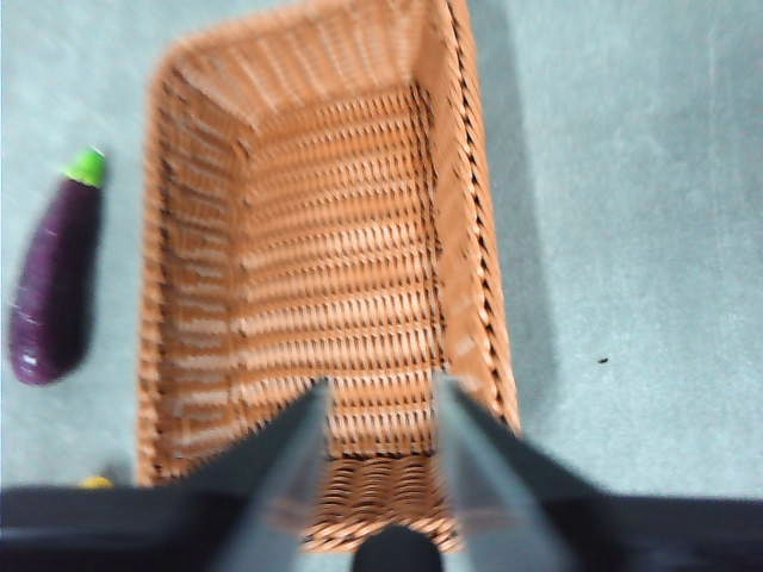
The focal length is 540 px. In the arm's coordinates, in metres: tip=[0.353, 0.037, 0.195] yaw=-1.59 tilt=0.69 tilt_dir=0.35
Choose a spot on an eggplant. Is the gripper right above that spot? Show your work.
Eggplant: pixel (49, 333)
Spot straight below the gripper: (477, 413)
Gap right in the image ≈ -0.265 m
Gap up in the image ≈ 0.048 m
Image right, in the arm's axes = (cos(yaw), sin(yaw)) = (cos(-1.59), sin(-1.59)) = (-0.019, -1.000)
Image up, in the arm's axes = (-sin(yaw), cos(yaw)) = (1.000, -0.019)
Move = gap right × image right + gap up × image up = -0.265 × (-0.019, -1.000) + 0.048 × (1.000, -0.019) = (0.053, 0.264) m
Goal = tip + move = (0.353, 0.037) + (0.053, 0.264) = (0.406, 0.301) m
Length of the move = √(0.053² + 0.264²) = 0.269 m
Lined up (within 0.02 m)? 0.269 ≥ 0.02, so no
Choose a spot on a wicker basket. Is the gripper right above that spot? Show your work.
Wicker basket: pixel (322, 237)
Spot straight below the gripper: (477, 413)
Gap right in the image ≈ -0.091 m
Gap up in the image ≈ 0.106 m
Image right, in the arm's axes = (cos(yaw), sin(yaw)) = (cos(-1.59), sin(-1.59)) = (-0.019, -1.000)
Image up, in the arm's axes = (-sin(yaw), cos(yaw)) = (1.000, -0.019)
Move = gap right × image right + gap up × image up = -0.091 × (-0.019, -1.000) + 0.106 × (1.000, -0.019) = (0.108, 0.089) m
Goal = tip + move = (0.353, 0.037) + (0.108, 0.089) = (0.461, 0.126) m
Length of the move = √(0.108² + 0.089²) = 0.140 m
Lined up (within 0.02 m)? 0.140 ≥ 0.02, so no
